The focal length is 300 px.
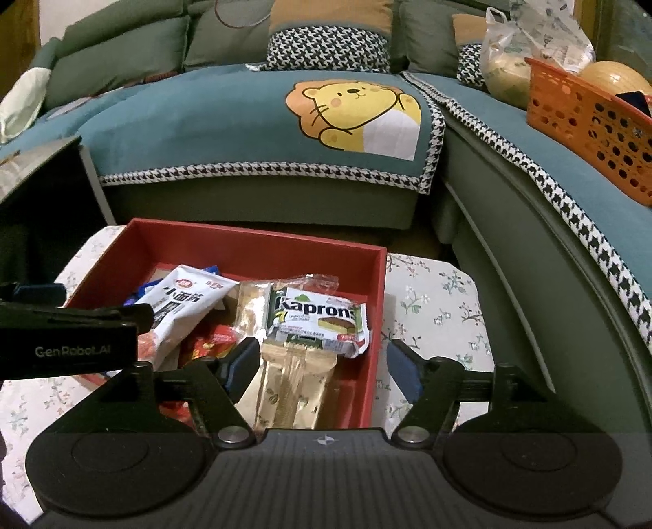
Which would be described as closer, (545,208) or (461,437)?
(461,437)

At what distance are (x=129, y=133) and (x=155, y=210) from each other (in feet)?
0.60

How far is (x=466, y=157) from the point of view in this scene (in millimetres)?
434

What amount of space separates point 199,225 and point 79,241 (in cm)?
45.6

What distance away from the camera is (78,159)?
0.42m

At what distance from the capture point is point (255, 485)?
42mm

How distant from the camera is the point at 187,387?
80mm

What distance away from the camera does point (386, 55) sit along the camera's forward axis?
0.66 metres

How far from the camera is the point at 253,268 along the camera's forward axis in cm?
30.9

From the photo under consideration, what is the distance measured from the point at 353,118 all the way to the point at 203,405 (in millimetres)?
478

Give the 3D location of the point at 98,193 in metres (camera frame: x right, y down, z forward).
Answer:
(-0.487, -0.175, 0.502)

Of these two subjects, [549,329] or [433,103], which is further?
[433,103]

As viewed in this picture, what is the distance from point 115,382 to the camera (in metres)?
0.07

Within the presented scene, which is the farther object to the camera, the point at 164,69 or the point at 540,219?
the point at 164,69

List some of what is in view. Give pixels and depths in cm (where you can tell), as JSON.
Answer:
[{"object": "teal lion-print cover", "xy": [355, 106], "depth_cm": 43.8}, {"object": "gold packet", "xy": [289, 387], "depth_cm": 18.4}, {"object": "plastic bag", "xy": [525, 45]}, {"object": "green-and-white Kapron packet", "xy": [318, 318], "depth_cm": 22.3}, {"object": "orange basket", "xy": [591, 126]}]

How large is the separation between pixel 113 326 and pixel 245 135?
43.8cm

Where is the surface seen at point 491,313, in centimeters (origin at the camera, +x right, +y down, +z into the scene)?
(24.1, 5.6, 39.4)

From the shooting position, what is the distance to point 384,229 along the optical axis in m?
0.66
